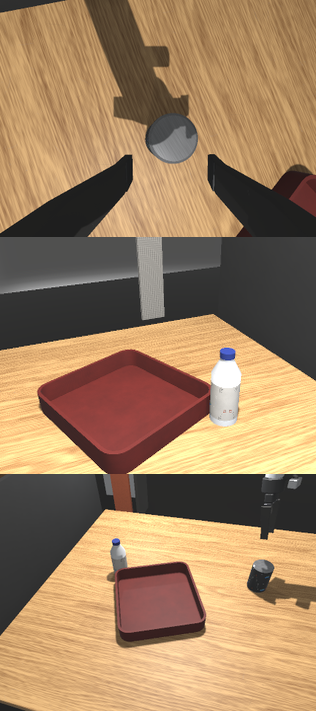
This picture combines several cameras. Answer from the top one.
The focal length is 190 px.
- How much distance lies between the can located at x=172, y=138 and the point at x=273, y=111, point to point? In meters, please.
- approximately 0.29 m
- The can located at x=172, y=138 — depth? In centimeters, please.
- approximately 27 cm
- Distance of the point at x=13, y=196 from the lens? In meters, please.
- approximately 0.34 m
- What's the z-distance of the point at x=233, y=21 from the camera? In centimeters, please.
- approximately 42 cm
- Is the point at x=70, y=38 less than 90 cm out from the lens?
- yep
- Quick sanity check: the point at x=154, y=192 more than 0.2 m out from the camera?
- yep
